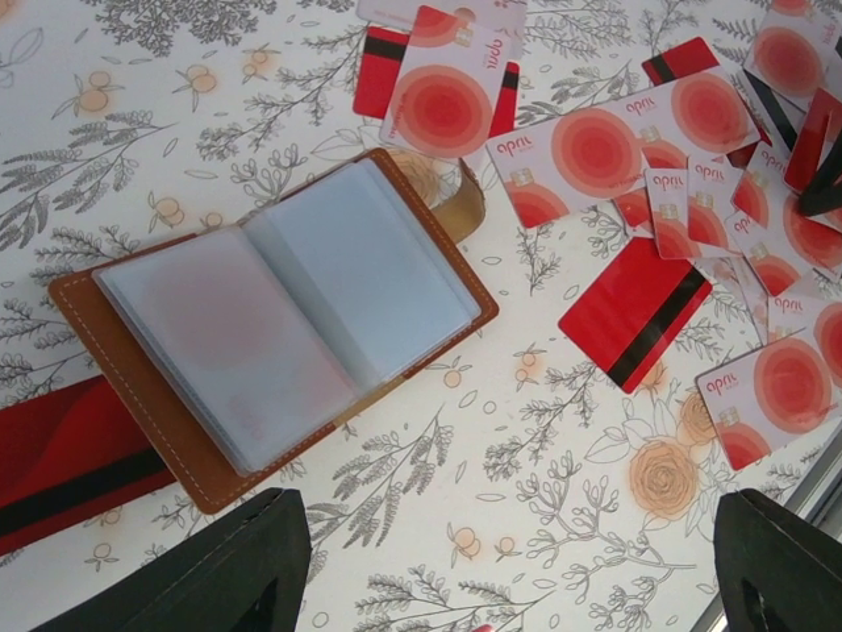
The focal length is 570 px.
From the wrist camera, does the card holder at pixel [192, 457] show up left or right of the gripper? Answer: left
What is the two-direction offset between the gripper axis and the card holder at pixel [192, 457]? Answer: left: 116mm, down: 63mm
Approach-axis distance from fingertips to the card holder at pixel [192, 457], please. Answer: 91mm
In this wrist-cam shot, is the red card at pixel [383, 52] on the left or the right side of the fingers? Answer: left
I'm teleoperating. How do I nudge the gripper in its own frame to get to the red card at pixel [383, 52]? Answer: left: 69mm, up: 71mm, forward: 260mm
